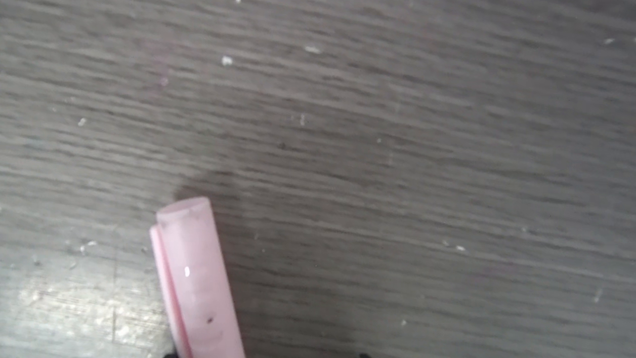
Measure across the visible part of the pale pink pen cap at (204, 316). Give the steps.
True span ~ 1.7 cm
Edge pixels: (169, 324), (234, 310)
Span in pixels = sqrt((234 - 169)**2 + (324 - 310)**2) = 66 px
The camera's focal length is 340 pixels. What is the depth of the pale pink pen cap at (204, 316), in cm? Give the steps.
Depth = focal length * true span / span in pixels = 340 * 1.7 / 66 = 8.8 cm
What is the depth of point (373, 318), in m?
0.10
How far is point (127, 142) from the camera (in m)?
0.09
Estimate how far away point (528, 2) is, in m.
0.09
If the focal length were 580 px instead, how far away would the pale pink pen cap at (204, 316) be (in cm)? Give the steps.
Depth = focal length * true span / span in pixels = 580 * 1.7 / 66 = 14.9 cm
